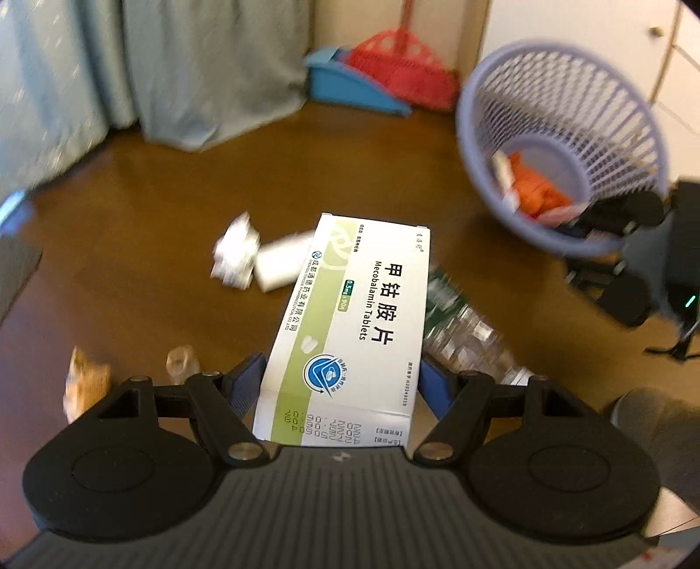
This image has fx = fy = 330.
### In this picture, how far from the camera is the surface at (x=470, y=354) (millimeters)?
289 mm

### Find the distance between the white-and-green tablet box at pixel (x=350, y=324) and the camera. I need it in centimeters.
14.8 cm

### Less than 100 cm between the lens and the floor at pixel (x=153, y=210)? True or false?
true

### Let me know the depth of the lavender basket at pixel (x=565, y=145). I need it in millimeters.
381 mm

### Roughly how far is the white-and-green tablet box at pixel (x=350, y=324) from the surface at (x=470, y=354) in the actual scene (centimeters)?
18.8 cm

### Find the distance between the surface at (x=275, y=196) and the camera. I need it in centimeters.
43.7 cm

